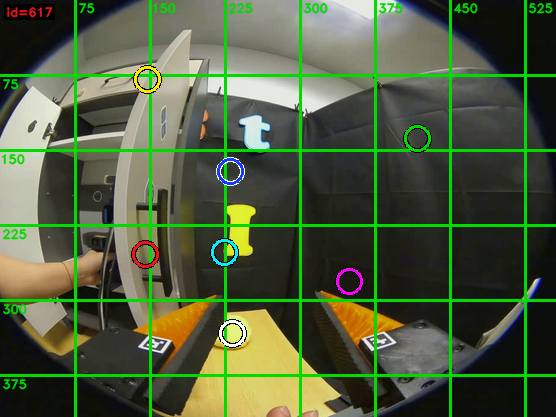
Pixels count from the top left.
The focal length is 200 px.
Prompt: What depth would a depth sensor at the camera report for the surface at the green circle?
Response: 0.570 m

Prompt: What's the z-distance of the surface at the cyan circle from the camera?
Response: 1.022 m

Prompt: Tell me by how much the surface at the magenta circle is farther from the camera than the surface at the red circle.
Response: 0.614 m

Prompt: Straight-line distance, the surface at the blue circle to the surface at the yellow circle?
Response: 0.894 m

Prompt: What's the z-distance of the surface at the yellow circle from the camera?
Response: 0.146 m

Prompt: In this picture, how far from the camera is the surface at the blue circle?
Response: 1.032 m

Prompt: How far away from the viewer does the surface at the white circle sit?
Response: 0.544 m

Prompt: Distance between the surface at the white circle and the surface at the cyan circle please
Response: 0.549 m

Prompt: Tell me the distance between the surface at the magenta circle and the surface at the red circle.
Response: 0.861 m

